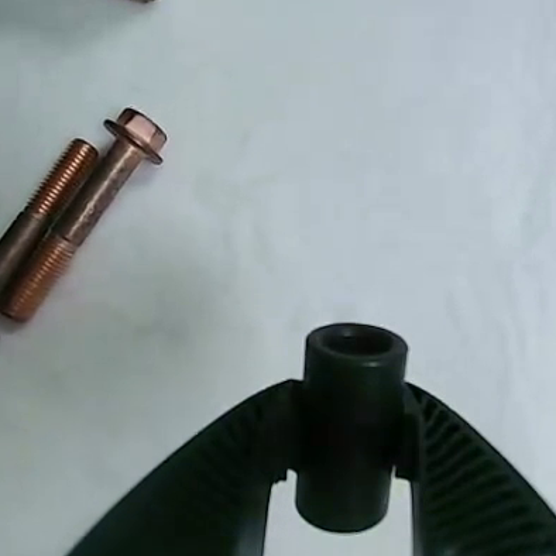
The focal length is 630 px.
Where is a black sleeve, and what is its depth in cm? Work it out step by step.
Position in the image: (352, 397)
Edge pixels: (336, 532), (360, 325)
Span in the image = sqrt((360 - 336)^2 + (532 - 325)^2) = 208 px
Physical span ≈ 4.3 cm
Distance = focal length * physical span / span in the image = 630 * 4.3 / 208 = 13.0 cm
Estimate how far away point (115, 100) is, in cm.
21.3
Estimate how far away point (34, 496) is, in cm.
19.4
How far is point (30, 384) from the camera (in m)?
0.20
